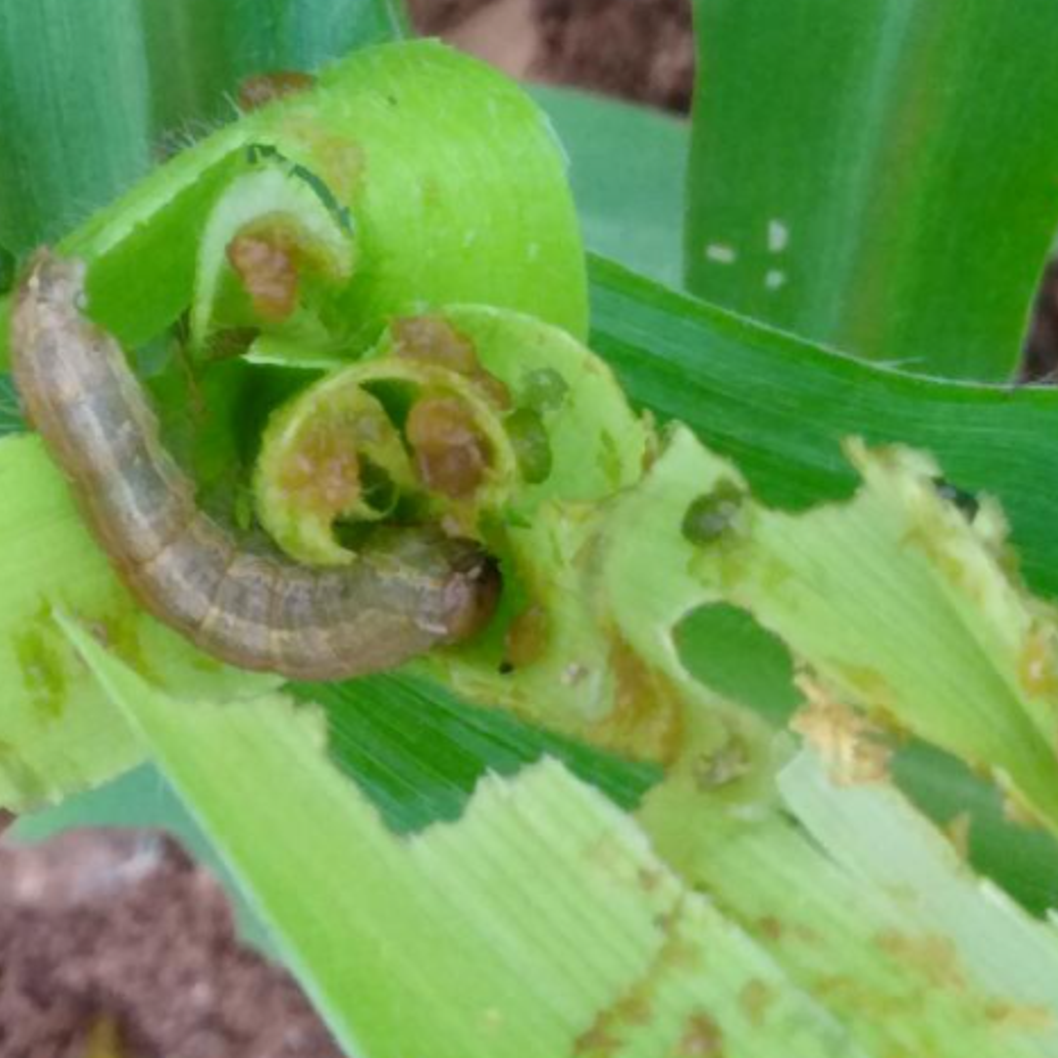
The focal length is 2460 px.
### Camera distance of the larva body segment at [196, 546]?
12 cm

